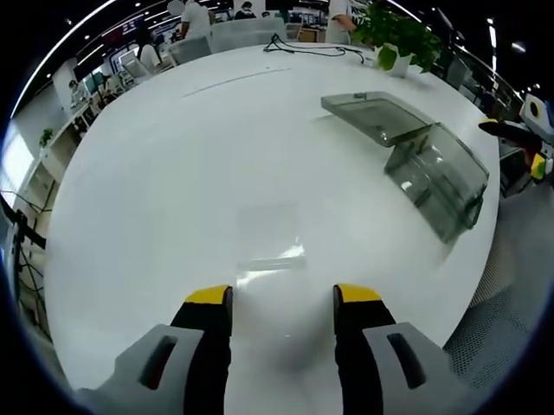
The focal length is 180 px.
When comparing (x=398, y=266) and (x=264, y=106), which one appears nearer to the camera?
(x=398, y=266)

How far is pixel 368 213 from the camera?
0.152 metres

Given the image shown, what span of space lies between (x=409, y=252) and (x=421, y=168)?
12.8 cm

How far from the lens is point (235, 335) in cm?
10.1

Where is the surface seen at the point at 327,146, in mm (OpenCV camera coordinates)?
(53, -70, 199)

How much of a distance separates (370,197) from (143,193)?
0.247 m

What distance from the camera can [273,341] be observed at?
0.100 m

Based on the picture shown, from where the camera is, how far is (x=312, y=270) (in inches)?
5.03

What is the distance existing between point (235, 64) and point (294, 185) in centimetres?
53.7

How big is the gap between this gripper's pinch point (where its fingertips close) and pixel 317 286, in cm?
2.3

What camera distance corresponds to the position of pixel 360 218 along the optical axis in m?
0.149

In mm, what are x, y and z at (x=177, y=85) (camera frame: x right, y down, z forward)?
(-306, -356, 380)

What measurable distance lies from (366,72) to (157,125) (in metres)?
0.596

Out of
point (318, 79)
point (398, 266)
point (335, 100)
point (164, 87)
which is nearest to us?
point (398, 266)

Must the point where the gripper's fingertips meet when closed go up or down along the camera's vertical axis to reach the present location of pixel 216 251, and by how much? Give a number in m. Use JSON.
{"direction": "up", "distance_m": 0.023}

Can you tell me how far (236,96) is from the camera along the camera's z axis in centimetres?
28.2

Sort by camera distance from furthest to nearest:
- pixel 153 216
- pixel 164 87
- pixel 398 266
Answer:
pixel 164 87, pixel 153 216, pixel 398 266

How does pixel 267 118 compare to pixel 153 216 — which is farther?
pixel 267 118

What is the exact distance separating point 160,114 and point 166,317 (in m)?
0.360

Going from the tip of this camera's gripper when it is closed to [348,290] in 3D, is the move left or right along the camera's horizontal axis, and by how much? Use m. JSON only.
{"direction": "right", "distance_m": 0.034}

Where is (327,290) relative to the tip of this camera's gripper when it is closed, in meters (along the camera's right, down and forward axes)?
(0.030, 0.003, 0.003)

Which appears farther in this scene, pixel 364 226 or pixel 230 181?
pixel 230 181

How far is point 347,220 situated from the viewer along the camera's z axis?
0.487 feet

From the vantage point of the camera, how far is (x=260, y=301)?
0.116 m

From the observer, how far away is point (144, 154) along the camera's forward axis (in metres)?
0.208

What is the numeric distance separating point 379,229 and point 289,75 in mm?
388

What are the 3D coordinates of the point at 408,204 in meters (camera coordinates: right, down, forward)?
(0.131, -0.002, 0.156)
